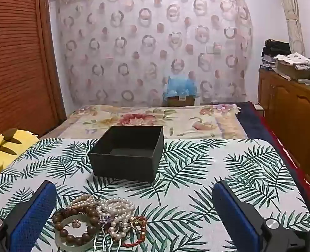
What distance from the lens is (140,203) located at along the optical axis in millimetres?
302

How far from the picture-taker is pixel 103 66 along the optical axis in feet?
7.117

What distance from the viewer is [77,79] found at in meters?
2.247

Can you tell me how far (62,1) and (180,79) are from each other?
5.868ft

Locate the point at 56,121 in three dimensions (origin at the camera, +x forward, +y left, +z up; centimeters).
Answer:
(141.7, 79.5, 3.7)

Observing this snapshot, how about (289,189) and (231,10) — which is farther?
(231,10)

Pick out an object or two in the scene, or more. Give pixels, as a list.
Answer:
- red cord bracelet (138, 231)

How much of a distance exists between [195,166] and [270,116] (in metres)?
1.876

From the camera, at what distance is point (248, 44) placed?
74.61 inches

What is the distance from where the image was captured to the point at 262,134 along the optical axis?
3.392 feet

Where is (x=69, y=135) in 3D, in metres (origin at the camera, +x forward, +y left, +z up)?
(1.130, 0.541, -0.057)

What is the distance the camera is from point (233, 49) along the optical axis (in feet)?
6.334

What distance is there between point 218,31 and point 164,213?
2121 millimetres

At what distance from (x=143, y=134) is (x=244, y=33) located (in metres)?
2.052

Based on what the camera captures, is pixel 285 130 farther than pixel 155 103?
No

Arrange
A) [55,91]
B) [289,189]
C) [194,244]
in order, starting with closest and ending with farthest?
1. [194,244]
2. [289,189]
3. [55,91]

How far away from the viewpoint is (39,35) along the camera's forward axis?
3.711 feet

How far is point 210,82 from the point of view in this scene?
83.88 inches
